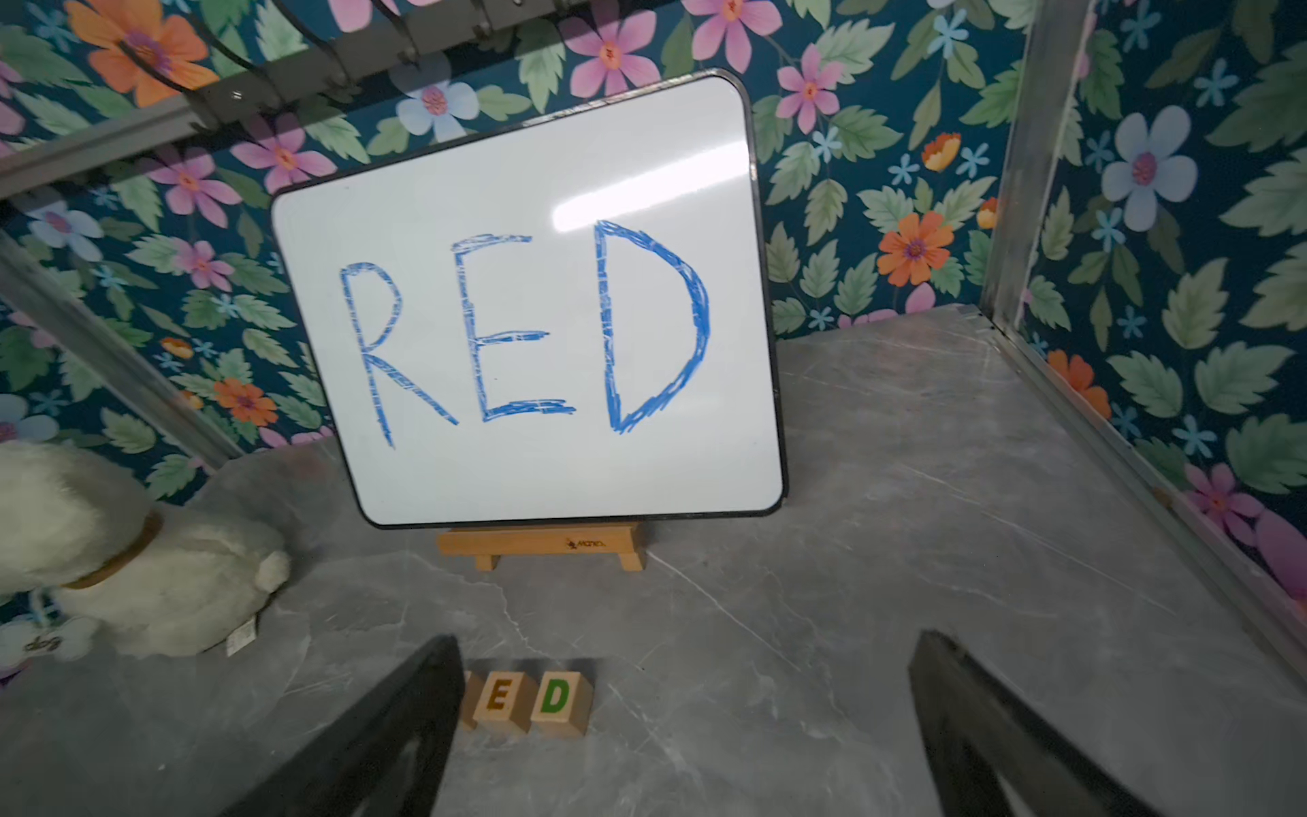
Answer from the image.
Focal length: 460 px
Compared with the plush toy, which side edge of the frame is the block seen at (560,713) farther from, right or left? left
Putting the plush toy into the spot the block seen at (560,713) currently occupies means moving it which way in the image, left or right? right
